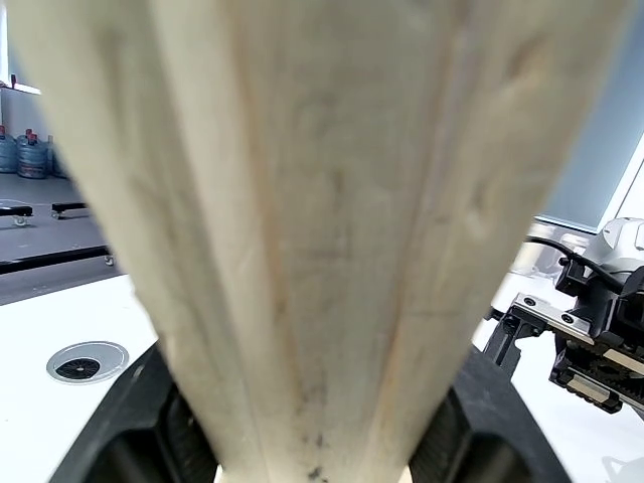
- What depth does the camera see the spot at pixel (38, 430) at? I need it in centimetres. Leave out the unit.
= 20.8
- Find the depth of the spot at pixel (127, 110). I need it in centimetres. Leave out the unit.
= 6.2
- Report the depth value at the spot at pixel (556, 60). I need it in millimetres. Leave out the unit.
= 67
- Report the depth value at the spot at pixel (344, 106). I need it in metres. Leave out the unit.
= 0.047
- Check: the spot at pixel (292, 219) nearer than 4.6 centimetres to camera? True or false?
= false
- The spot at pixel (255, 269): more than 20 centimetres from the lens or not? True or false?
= false
